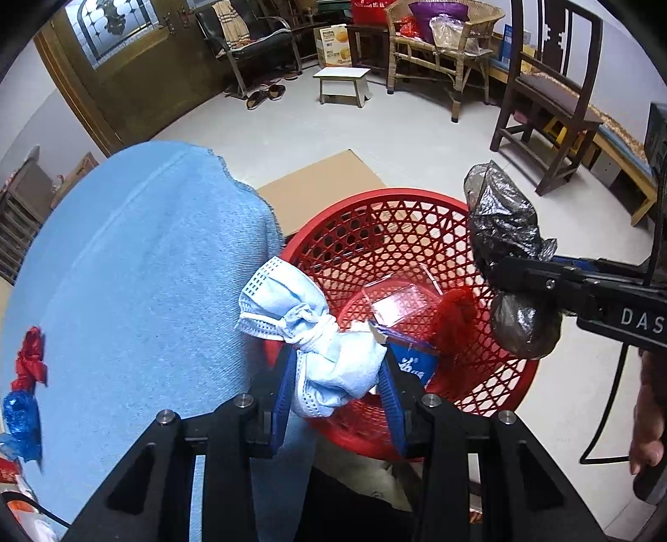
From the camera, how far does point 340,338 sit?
0.11 metres

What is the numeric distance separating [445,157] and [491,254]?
3.763 ft

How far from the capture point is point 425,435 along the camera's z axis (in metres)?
0.06

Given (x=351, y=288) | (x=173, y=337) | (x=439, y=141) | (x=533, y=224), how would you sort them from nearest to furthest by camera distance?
(x=533, y=224) < (x=173, y=337) < (x=351, y=288) < (x=439, y=141)

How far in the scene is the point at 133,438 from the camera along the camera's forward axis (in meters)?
0.12

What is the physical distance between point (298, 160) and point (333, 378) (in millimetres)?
1229

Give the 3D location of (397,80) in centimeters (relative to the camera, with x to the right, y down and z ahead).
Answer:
(47.1, -142.1, 151.4)

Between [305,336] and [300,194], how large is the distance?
1.131 ft

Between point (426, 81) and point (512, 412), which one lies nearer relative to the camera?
point (512, 412)

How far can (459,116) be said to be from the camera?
48.01 inches

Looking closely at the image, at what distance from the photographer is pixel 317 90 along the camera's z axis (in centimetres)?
154.2

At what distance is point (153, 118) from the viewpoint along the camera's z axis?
1.66 m

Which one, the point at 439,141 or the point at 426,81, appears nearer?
the point at 439,141

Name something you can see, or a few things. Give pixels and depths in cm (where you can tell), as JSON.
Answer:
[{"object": "blue packet", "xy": [413, 367]}, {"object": "red basket", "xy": [417, 197], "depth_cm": 24.0}, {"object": "yellow-and-white cardboard box", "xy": [333, 45]}]

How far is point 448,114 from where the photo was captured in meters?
1.23

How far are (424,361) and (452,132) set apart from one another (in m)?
1.34

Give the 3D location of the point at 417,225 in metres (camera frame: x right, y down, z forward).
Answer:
(0.091, -0.049, 0.269)

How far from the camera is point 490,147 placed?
3.426 ft
